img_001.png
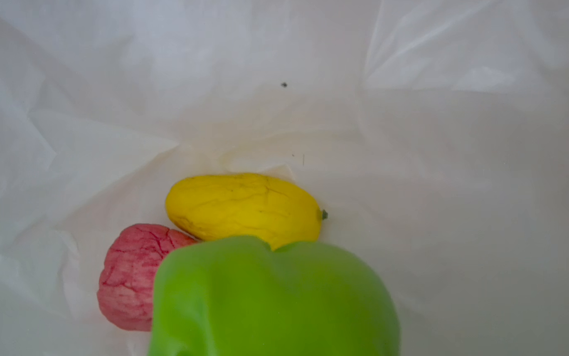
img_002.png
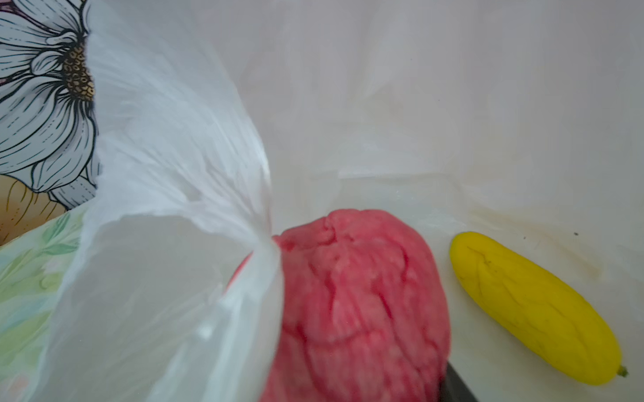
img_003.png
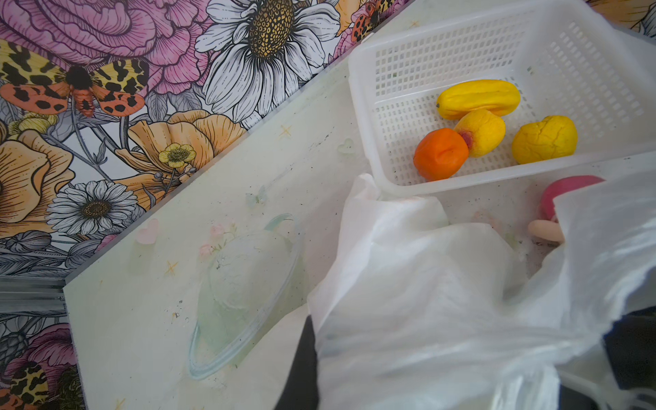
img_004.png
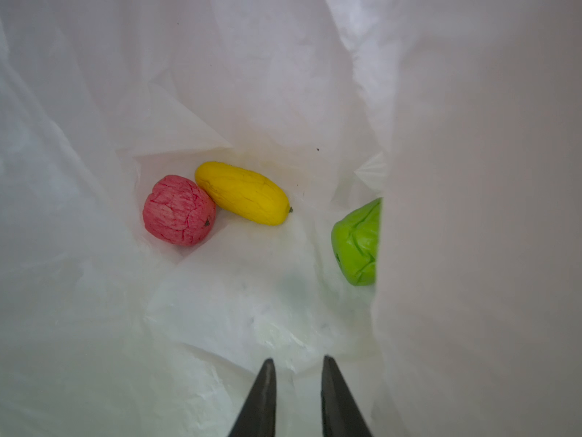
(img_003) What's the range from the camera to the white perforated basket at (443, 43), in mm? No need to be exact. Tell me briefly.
398 mm.

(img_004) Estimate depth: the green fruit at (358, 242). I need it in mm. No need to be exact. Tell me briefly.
Its depth is about 228 mm.

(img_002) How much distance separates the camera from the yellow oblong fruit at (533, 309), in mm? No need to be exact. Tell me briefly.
Somewhere near 195 mm.

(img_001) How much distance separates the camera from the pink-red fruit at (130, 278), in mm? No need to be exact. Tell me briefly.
167 mm, roughly.

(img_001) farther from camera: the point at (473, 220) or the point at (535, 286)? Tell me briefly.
It would be the point at (473, 220).

